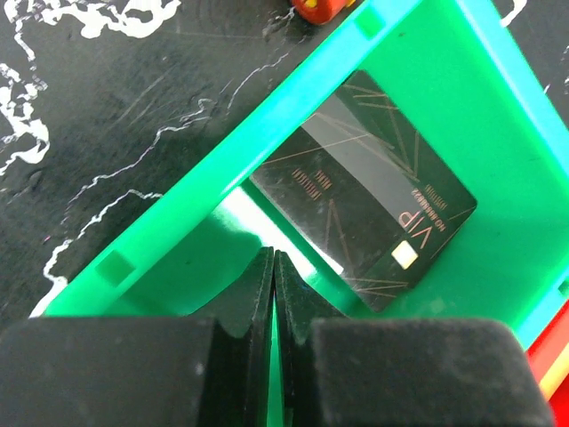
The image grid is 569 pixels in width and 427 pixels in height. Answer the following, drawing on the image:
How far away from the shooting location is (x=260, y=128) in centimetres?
8.5

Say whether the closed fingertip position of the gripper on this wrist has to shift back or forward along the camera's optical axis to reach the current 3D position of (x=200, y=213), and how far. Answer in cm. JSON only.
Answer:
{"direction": "back", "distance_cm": 6.6}

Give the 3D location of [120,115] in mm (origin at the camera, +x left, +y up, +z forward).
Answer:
(68, 44, 150)

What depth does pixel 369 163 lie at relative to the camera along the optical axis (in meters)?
0.147

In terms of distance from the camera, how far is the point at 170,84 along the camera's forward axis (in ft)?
0.504

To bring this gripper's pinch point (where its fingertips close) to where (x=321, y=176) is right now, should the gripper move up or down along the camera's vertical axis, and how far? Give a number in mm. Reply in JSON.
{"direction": "up", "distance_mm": 34}

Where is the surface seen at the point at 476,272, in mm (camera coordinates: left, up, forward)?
(-82, -23, 143)

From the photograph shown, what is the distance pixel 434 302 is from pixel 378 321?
0.129 metres

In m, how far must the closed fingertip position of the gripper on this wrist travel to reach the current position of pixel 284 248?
0.023

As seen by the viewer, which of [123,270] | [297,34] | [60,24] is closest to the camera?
[123,270]

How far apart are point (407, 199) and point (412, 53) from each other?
0.060 meters

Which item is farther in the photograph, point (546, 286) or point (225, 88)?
point (225, 88)

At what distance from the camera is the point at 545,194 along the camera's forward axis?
0.417 ft

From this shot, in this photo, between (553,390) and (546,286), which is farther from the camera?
(553,390)

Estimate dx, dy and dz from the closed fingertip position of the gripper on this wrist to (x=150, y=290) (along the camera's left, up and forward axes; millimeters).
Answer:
(56, -15, 7)

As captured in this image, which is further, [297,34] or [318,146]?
[297,34]

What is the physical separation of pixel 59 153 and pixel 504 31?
167 millimetres

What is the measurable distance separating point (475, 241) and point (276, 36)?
0.432 feet

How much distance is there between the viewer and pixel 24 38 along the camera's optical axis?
0.138m

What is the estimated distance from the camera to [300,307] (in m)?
0.084

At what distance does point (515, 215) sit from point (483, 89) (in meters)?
0.061

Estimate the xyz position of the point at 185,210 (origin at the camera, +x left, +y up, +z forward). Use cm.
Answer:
(2.2, 0.1, 8.3)

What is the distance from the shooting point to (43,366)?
3.1cm

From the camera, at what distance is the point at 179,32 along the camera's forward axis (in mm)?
153

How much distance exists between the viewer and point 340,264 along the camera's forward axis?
0.149m

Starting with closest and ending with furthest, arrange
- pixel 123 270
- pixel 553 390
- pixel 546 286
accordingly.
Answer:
1. pixel 123 270
2. pixel 546 286
3. pixel 553 390
